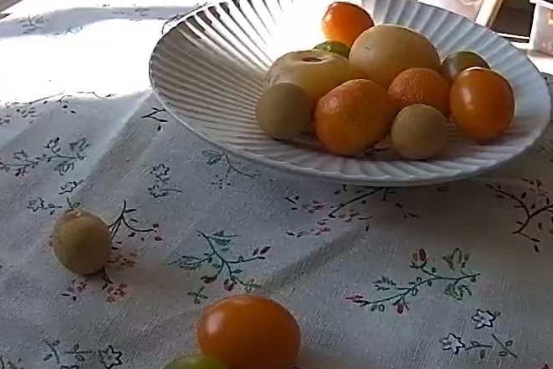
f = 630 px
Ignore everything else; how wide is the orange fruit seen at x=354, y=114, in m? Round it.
I'd say 0.04 m.
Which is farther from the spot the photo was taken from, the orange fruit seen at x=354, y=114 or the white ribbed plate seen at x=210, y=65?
The white ribbed plate is further.
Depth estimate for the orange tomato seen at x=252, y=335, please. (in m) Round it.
About 0.20 m.
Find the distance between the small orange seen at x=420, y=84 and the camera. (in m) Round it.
The depth is 0.29 m.
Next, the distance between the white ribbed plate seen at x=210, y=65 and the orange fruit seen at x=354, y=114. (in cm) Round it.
I'd say 10 cm.
